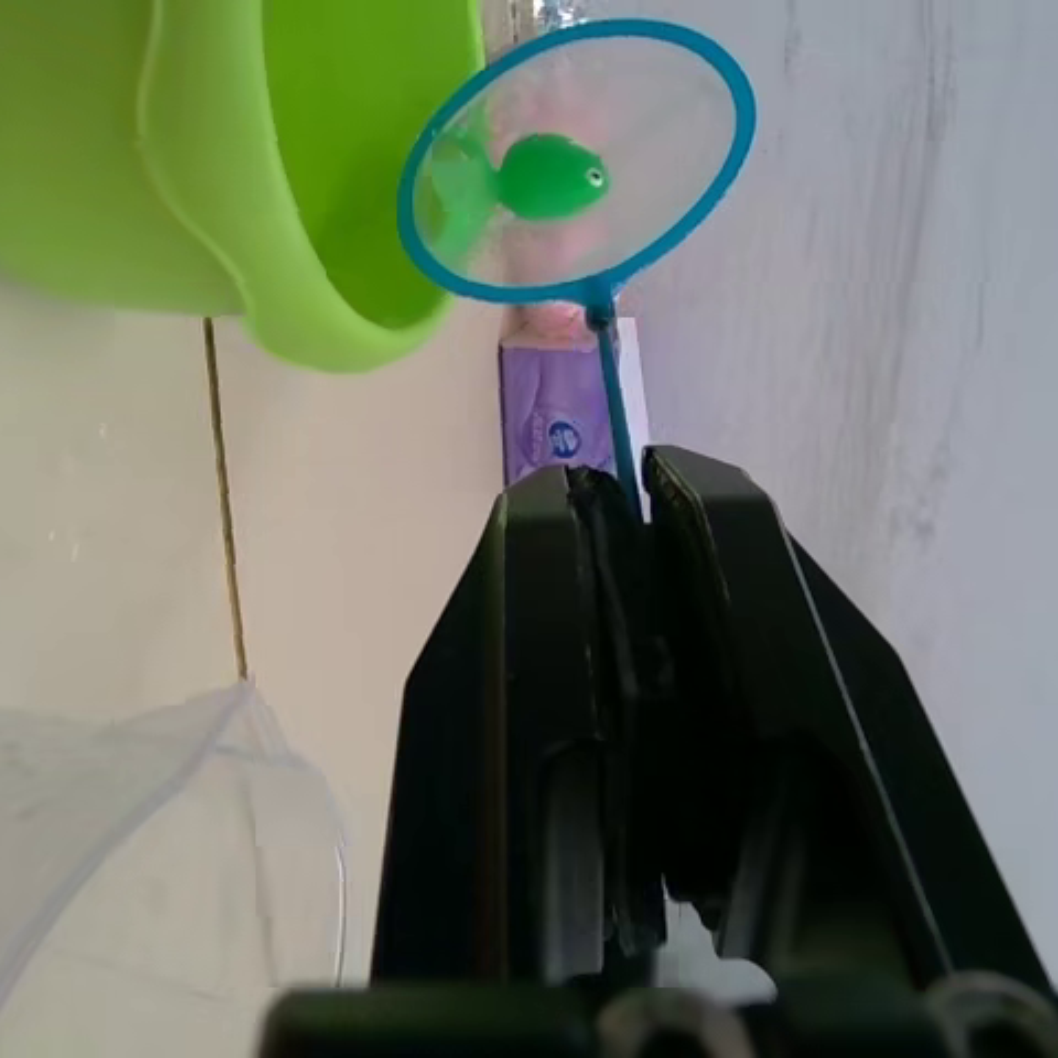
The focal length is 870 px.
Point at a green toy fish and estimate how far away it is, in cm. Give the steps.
Pixel: (552, 177)
Opposite edges: (505, 158), (594, 202)
Span in pixels = √((594 - 505)² + (202 - 158)²) = 99 px
Physical span ≈ 1.9 cm
Depth = focal length × physical span / span in pixels = 870 × 1.9 / 99 = 16.7 cm
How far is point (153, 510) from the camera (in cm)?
23.6
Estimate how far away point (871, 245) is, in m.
0.560
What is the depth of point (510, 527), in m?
0.075
